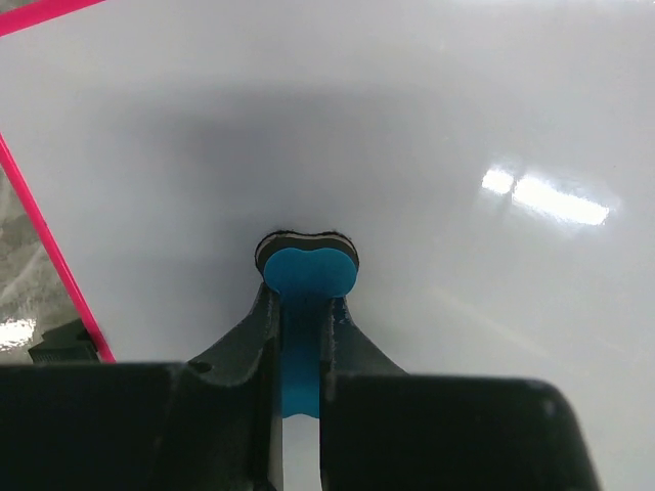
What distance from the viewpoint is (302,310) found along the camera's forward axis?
0.431 feet

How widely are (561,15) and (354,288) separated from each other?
106mm

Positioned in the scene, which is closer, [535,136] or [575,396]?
[535,136]

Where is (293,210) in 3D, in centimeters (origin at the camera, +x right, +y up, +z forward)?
(-1.2, 1.4, 14.3)

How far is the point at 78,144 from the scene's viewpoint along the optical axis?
140 millimetres

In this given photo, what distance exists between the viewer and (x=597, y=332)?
150mm

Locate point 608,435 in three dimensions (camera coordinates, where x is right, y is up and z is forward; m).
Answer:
(0.119, -0.079, 0.167)

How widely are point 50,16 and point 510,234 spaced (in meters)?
0.166

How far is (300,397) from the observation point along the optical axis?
13.3cm

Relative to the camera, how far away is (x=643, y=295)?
0.141m

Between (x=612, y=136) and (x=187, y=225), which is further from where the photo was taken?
(x=187, y=225)

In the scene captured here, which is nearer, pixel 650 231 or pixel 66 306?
pixel 650 231

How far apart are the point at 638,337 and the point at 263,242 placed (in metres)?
0.142

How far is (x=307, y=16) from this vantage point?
0.384 ft

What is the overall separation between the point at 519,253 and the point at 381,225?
0.051m

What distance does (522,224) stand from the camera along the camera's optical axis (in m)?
0.139

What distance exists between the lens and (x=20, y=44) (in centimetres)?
12.8

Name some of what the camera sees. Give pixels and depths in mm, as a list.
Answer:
- blue eraser (308, 270): 128 mm
